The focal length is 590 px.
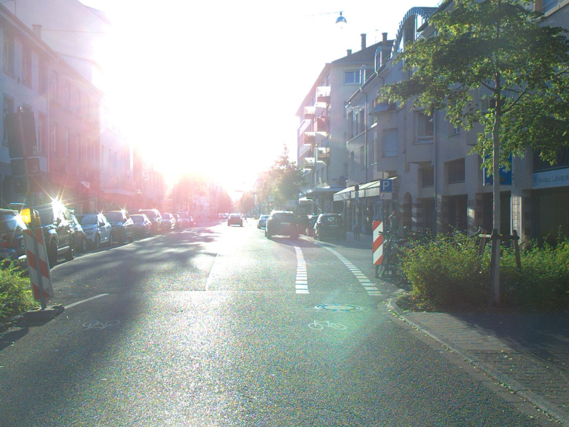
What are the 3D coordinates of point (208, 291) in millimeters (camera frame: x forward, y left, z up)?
(11324, 1451, -1428)

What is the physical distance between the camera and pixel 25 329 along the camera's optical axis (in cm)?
798

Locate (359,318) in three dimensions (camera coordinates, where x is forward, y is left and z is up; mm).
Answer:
(8769, -1096, -1478)

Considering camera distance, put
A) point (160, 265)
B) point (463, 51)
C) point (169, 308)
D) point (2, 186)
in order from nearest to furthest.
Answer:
point (463, 51) < point (169, 308) < point (160, 265) < point (2, 186)

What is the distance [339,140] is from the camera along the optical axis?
61.8 m

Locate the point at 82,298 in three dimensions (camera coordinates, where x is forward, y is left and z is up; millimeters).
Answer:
(10658, 3648, -1457)

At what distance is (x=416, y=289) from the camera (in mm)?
10646

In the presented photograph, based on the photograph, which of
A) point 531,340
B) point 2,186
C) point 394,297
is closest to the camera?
point 531,340

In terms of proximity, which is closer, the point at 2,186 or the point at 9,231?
the point at 9,231

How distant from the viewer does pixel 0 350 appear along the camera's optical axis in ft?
21.9

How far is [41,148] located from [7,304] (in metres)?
25.7

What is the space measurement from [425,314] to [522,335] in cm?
173

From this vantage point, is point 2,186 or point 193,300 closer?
point 193,300

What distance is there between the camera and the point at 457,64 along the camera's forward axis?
8603 mm

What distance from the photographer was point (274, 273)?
14.6 metres

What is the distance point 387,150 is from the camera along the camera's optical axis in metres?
37.0

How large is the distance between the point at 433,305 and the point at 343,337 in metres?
3.14

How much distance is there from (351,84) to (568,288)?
2111 inches

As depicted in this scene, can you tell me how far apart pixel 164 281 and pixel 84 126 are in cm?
2981

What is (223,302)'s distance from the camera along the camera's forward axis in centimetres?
1008

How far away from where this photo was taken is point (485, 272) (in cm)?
1073

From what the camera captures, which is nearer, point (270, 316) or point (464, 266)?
point (270, 316)

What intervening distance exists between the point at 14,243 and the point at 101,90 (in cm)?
3887
